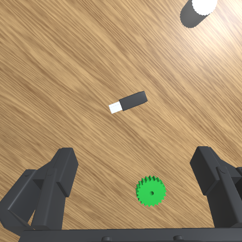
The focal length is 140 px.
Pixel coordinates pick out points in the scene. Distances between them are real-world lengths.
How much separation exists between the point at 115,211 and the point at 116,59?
223mm

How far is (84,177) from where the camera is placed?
20.6cm

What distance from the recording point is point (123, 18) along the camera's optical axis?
0.568ft

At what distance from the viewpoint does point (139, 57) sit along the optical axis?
0.595 feet

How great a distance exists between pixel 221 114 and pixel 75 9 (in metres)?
0.237

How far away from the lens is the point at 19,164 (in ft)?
0.655

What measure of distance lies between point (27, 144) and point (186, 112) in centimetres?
22.4

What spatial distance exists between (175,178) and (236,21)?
23.0cm

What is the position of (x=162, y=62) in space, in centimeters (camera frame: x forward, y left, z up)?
(18.3, -5.5, 7.7)

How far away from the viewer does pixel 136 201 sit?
21.6 centimetres

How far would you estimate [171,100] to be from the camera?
192 mm

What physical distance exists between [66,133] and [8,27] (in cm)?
14.3

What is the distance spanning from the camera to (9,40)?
0.173 metres

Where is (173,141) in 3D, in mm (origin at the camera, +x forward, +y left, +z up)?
(202, -77, -29)

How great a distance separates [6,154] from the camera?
0.197 meters

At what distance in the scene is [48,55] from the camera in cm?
17.8

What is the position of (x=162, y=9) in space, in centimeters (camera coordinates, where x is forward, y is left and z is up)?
(17.3, -5.2, 13.9)

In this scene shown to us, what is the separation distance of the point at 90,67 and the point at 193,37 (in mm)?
139
